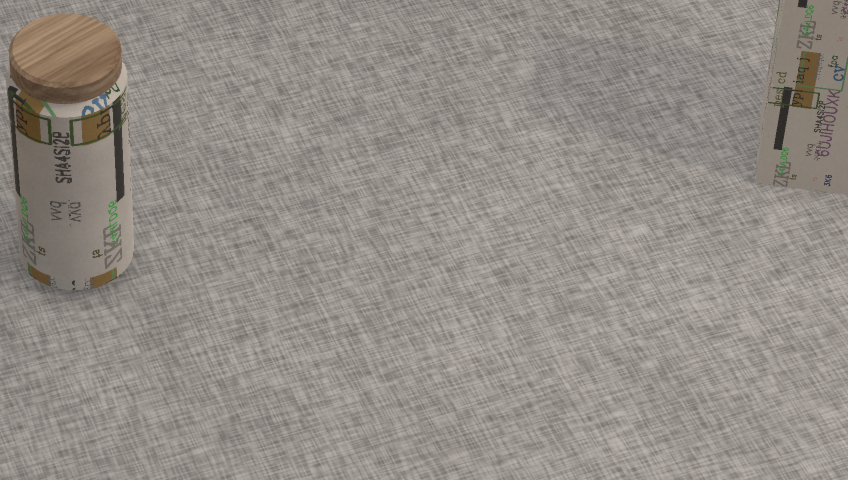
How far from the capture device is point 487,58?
5.737 ft

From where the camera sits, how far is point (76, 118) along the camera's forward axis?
1.504m

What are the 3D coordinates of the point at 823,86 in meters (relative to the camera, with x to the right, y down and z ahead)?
(0.219, -0.084, 1.624)

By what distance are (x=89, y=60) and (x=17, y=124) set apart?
0.054m

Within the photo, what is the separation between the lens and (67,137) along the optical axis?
1.513 metres

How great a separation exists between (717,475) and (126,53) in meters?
0.453

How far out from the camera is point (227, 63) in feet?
5.695

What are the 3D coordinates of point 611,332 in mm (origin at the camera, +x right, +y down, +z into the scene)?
(101, 50, 1594)

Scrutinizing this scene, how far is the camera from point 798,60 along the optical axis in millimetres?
1614

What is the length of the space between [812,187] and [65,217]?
0.428 m

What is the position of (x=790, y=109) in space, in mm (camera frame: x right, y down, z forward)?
(203, -72, 1639)

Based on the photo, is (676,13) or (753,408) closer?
(753,408)

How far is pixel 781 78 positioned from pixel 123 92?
1.202 ft

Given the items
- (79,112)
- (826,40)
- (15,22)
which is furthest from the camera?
(15,22)

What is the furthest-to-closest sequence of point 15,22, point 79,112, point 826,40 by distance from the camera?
point 15,22
point 826,40
point 79,112

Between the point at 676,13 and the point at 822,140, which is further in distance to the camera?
the point at 676,13

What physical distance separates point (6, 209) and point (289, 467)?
0.804ft

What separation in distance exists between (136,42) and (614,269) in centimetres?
32.7

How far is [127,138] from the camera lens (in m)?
1.548

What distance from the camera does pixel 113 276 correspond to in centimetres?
159.7

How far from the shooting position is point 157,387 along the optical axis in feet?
5.093

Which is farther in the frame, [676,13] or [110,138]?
[676,13]

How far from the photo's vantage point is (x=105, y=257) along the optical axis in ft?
5.191
